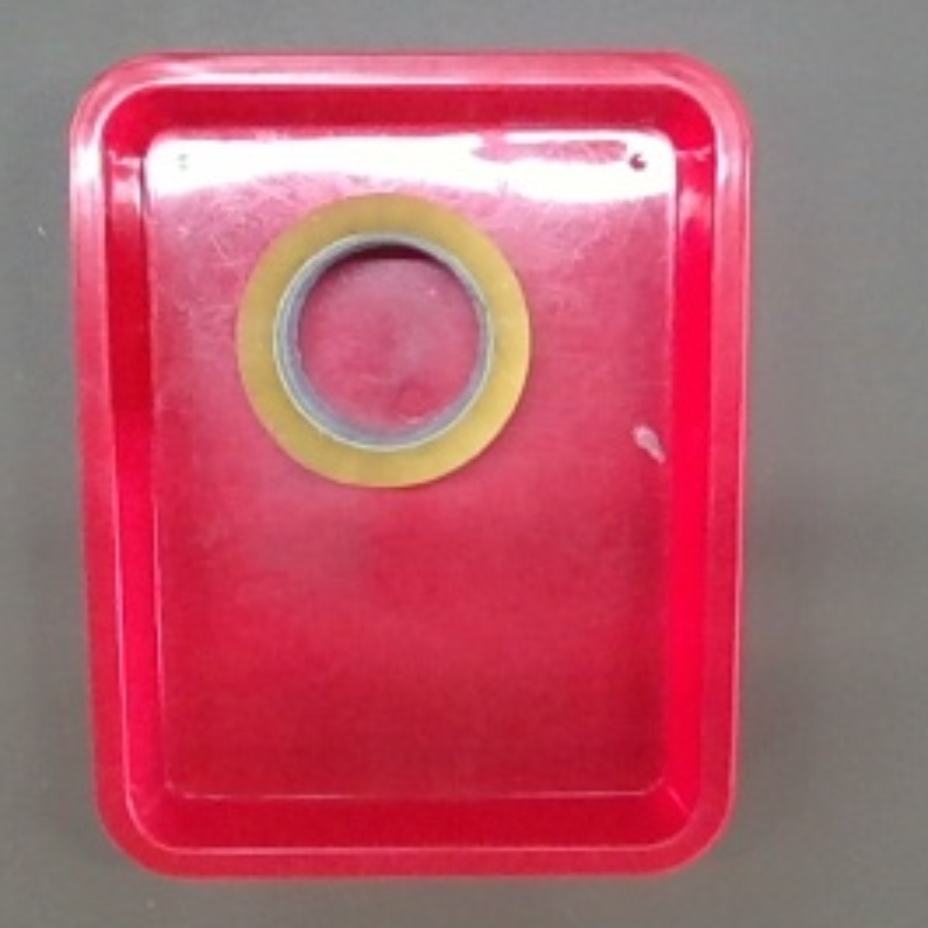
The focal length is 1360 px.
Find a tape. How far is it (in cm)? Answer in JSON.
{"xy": [362, 456], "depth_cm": 54.0}
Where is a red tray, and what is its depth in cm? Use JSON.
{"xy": [418, 306], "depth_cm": 56.1}
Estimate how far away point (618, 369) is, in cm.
56.5
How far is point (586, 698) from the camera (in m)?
0.58
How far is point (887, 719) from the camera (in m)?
0.59
